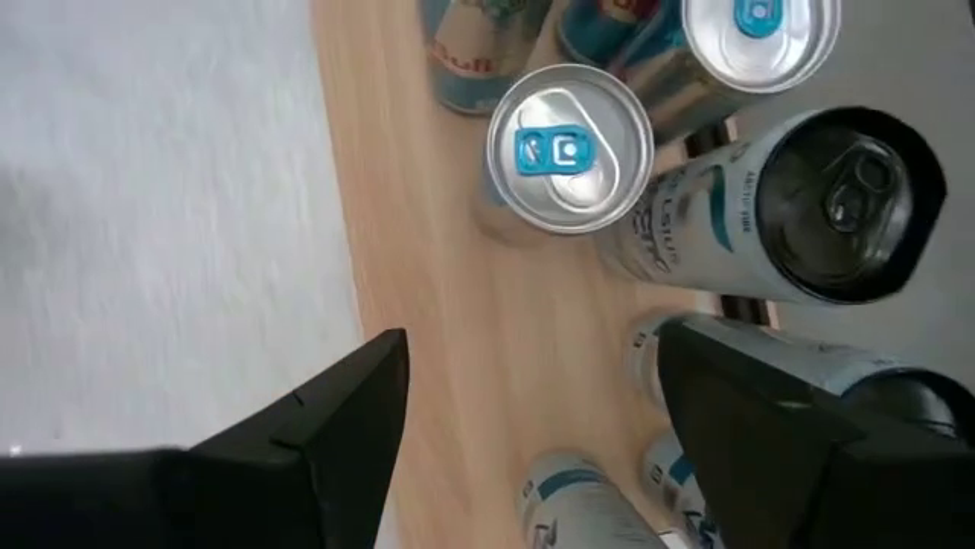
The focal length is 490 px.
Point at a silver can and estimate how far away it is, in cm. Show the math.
Pixel: (570, 138)
Edges: (564, 64), (564, 235)
Apparent size = 235 - 64 = 171 px
Physical size ≈ 5.3 cm
Distance from the camera = focal length * physical size / apparent size = 490 * 5.3 / 171 = 15.2 cm
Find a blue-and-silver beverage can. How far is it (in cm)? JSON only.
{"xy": [482, 31], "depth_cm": 18.0}
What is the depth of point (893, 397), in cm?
14.0
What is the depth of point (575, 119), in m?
0.153
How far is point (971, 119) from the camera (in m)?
0.351
